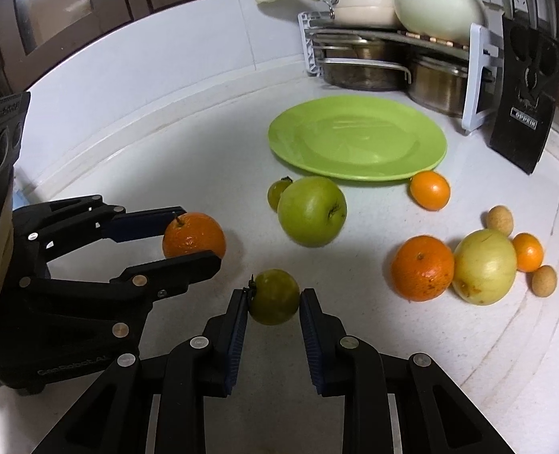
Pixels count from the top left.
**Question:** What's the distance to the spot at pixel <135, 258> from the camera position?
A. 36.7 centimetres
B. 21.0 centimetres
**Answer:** B

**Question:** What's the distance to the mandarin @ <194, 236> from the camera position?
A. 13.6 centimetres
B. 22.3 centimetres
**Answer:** A

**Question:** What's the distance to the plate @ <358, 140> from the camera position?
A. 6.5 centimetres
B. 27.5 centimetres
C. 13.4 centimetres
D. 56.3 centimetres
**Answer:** B

